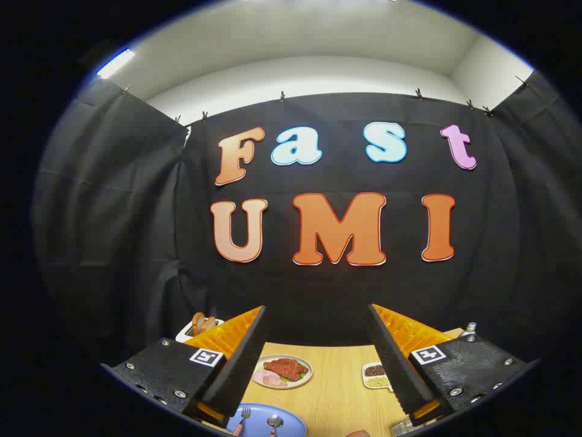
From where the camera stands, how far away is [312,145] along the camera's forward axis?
788 millimetres

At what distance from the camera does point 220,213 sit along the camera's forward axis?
0.885 metres

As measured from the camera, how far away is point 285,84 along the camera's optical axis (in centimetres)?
89.4

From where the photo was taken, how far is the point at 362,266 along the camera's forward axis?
68.9cm

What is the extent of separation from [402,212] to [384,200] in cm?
8.5

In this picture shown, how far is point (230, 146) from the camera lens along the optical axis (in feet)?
2.986

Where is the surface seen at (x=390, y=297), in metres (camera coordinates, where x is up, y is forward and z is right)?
(-0.350, 0.642, 0.378)

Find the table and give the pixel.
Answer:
[337,388]

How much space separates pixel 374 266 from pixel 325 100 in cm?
89.0

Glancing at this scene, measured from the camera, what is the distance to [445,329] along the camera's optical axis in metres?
0.539

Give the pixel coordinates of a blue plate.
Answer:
[284, 416]

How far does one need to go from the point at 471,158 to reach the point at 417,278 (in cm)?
66.7

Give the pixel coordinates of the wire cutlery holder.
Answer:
(405, 427)

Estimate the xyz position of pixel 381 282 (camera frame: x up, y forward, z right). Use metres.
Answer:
(-0.279, 0.661, 0.336)

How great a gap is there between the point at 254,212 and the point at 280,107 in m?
0.619

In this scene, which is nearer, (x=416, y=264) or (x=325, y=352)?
(x=325, y=352)

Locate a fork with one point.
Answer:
[244, 415]

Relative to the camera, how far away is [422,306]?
59.6 centimetres

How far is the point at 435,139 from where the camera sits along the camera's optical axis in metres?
0.630

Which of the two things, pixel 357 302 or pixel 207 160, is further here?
pixel 207 160

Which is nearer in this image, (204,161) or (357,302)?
(357,302)
